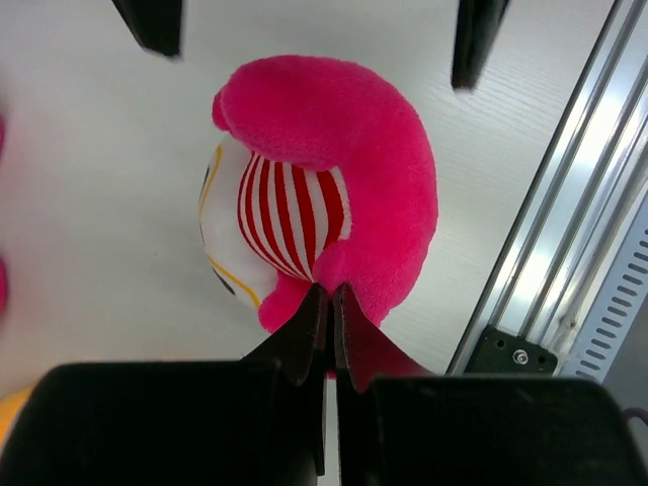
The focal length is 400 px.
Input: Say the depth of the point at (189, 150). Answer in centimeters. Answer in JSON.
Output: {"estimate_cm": 37.0}
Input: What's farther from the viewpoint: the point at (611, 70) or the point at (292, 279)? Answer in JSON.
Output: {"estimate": "point at (611, 70)"}
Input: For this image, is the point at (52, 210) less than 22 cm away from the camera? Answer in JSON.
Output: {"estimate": false}
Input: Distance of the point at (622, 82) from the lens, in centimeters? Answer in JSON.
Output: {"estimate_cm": 34.2}
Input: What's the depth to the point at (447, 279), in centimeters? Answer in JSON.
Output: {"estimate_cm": 36.6}
